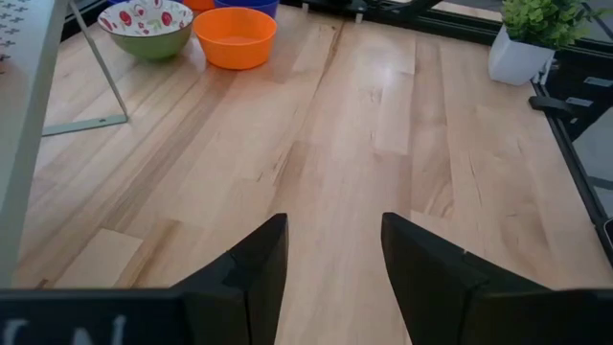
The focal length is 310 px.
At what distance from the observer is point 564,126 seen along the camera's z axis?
0.458 m

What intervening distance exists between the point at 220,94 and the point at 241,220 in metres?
0.204

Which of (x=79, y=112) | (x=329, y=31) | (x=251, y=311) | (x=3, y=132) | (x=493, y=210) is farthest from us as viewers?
(x=329, y=31)

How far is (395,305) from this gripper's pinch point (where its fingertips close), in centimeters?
18.5

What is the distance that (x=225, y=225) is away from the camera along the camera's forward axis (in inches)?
11.51

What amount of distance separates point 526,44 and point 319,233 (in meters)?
0.429

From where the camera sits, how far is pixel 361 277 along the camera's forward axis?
27.2 cm

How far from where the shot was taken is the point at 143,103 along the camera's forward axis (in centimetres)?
39.4

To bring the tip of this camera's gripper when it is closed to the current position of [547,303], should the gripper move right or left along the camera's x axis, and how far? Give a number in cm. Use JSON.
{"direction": "right", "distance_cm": 2.2}

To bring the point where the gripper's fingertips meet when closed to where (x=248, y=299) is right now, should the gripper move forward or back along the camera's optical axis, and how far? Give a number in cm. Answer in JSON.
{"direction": "back", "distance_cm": 5.0}

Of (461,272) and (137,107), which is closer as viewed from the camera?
(461,272)

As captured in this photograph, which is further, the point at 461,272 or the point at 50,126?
the point at 50,126

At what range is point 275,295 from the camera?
83 mm

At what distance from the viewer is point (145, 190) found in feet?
1.013

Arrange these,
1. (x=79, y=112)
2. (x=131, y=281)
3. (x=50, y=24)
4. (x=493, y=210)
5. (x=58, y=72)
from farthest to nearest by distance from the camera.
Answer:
1. (x=58, y=72)
2. (x=79, y=112)
3. (x=493, y=210)
4. (x=131, y=281)
5. (x=50, y=24)

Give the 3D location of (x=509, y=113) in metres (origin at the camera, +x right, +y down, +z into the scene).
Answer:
(0.298, -0.093, 0.459)

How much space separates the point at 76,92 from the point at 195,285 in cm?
45.0

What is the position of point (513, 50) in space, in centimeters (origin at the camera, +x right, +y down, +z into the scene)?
(31.2, -19.1, 46.7)

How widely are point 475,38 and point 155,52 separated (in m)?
0.574

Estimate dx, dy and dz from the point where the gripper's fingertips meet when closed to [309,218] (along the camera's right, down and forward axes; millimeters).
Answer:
(-9, 22, 197)

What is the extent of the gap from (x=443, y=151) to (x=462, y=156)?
0.076ft

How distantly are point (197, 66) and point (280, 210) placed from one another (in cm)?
28.0

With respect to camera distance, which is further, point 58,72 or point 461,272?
point 58,72

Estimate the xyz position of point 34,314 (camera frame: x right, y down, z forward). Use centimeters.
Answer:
(-3.1, 1.6, 3.5)

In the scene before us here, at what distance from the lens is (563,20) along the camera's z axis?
16.45 inches

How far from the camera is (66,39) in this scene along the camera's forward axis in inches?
18.47

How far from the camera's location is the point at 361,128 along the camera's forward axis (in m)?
0.402
